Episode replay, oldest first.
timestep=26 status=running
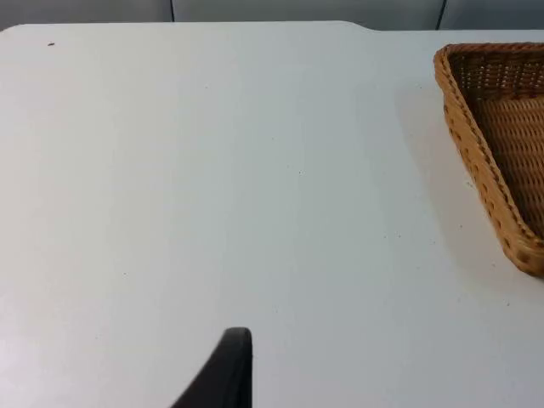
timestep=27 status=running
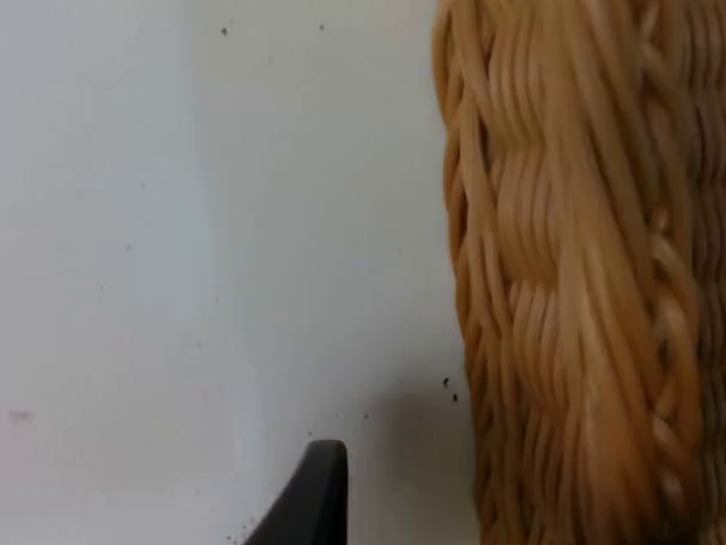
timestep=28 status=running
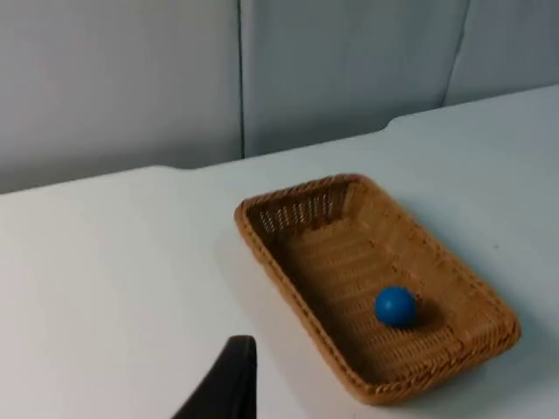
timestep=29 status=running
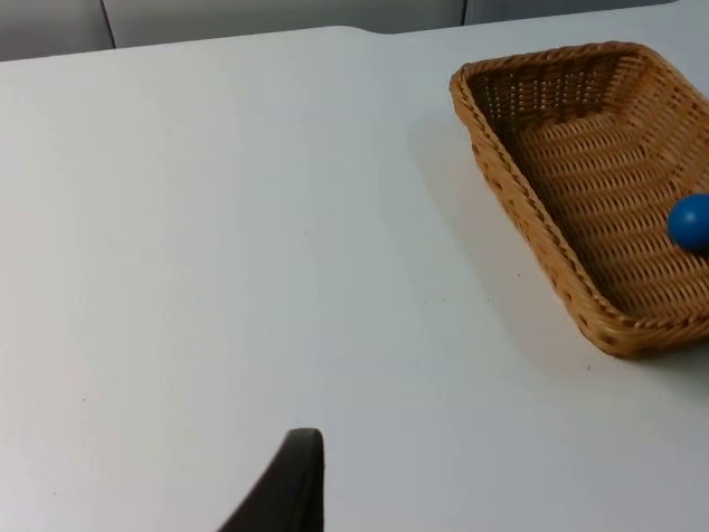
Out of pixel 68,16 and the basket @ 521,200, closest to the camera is the basket @ 521,200.
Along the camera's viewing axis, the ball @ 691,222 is 52 centimetres out.
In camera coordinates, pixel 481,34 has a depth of 76 centimetres.
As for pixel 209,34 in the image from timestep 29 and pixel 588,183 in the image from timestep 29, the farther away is pixel 209,34 in the image from timestep 29.
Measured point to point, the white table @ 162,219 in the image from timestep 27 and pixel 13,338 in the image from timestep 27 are 3 centimetres apart.
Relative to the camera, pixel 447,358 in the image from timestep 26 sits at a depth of 41 centimetres.
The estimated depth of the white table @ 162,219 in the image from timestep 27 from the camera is 13 centimetres.
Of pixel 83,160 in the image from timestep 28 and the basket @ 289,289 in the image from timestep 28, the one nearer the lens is the basket @ 289,289 in the image from timestep 28.
